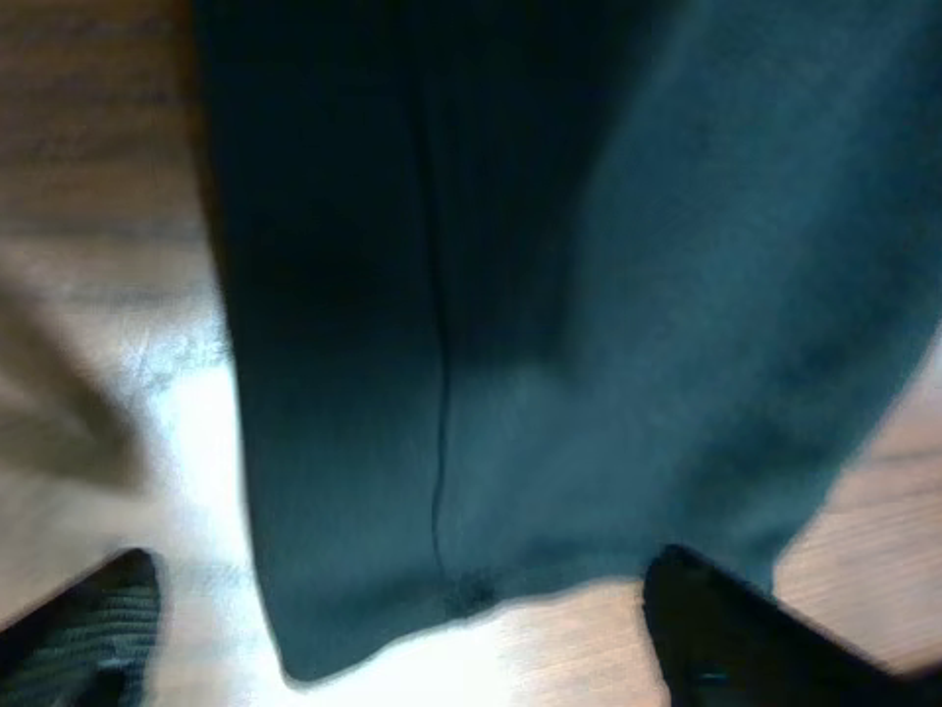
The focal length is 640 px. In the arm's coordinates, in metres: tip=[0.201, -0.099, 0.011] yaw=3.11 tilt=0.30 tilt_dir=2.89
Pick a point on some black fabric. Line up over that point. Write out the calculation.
Black fabric: at (607, 215)
Where the gripper would land: (362, 478)
Offset right in the image ~ 0.042 m
Offset up in the image ~ 0.045 m
Image right, in the arm's axes = (cos(yaw), sin(yaw)) = (cos(3.11), sin(3.11)) = (-1.000, 0.032)
Image up, in the arm's axes = (-sin(yaw), cos(yaw)) = (-0.032, -1.000)
Move = offset right * image right + offset up * image up = 0.042 * (-1.000, 0.032) + 0.045 * (-0.032, -1.000) = (-0.043, -0.044) m
New position = tip + move = (0.201, -0.099) + (-0.043, -0.044) = (0.158, -0.143) m
Distance to move = sqrt((-0.043)**2 + (-0.044)**2) = 0.062 m
Lined up before the move (within 0.02 m)? 0.062 >= 0.02, so no
